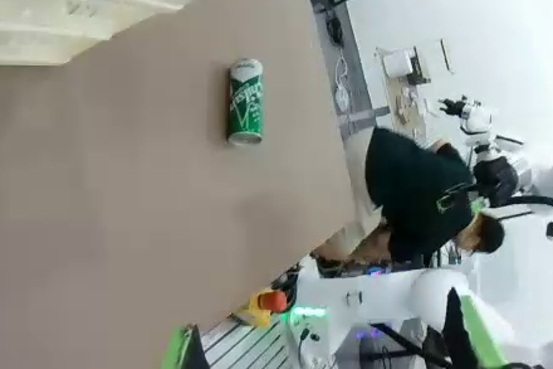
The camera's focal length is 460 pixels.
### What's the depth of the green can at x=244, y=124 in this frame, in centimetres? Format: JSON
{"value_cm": 66.0}

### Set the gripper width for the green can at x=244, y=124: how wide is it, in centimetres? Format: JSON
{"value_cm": 4.7}

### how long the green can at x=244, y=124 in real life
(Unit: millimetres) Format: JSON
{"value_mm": 132}

